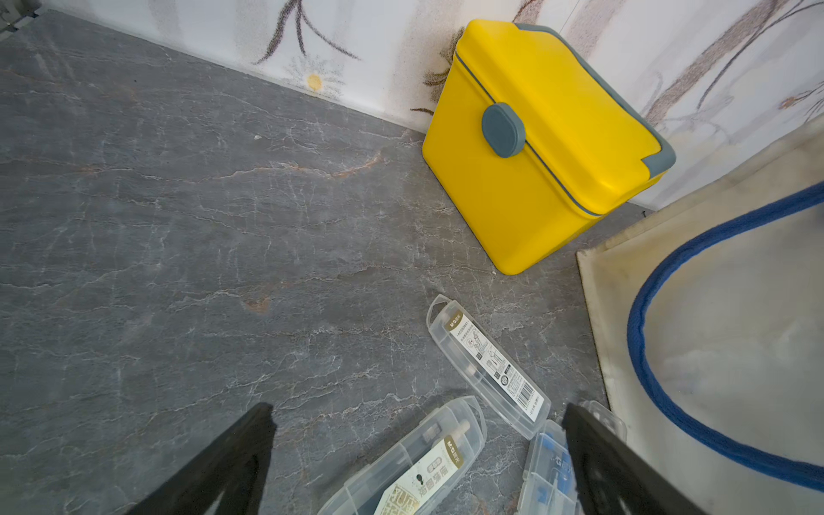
In this image, the blue strap sits on the gripper's right.
The left-right offset of the yellow box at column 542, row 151 with respect to the end effector is 0.102 m right.
The gripper's remaining advance to be level with the yellow box is 0.187 m.
